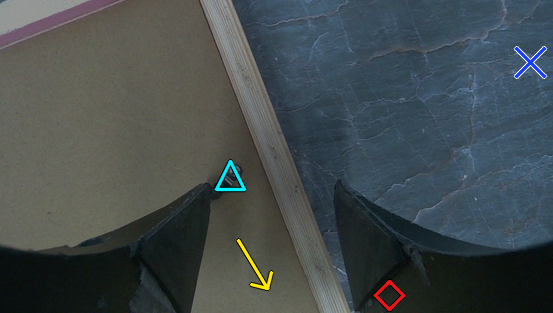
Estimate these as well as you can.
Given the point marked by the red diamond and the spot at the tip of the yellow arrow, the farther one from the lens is the spot at the tip of the yellow arrow.
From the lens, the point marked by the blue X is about 6 inches away.
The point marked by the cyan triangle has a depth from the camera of 6 inches.
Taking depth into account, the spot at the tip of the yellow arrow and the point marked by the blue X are 8 inches apart.
